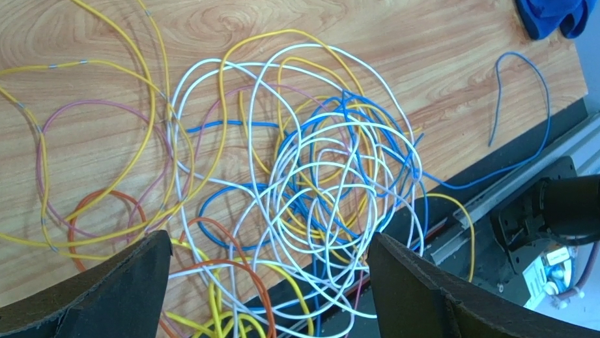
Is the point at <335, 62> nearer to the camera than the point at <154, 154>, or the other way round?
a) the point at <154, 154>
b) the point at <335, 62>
a
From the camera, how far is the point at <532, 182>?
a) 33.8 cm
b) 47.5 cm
b
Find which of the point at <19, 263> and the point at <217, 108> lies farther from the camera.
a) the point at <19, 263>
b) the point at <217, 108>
b
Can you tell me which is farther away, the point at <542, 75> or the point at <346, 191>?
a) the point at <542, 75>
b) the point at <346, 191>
a
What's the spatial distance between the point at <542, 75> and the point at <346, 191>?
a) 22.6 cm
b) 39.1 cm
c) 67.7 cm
b
